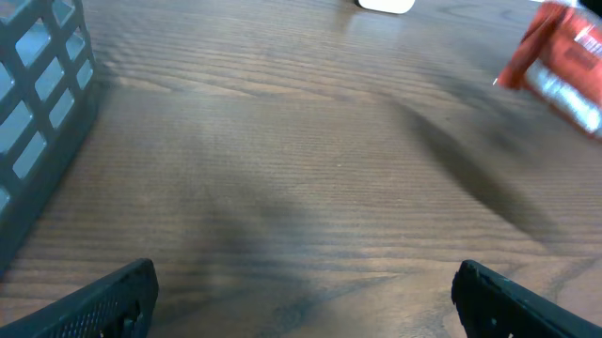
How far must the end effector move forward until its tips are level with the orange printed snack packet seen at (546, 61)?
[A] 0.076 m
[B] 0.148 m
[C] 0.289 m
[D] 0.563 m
B

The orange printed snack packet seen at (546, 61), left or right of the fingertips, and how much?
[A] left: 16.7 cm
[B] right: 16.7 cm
B

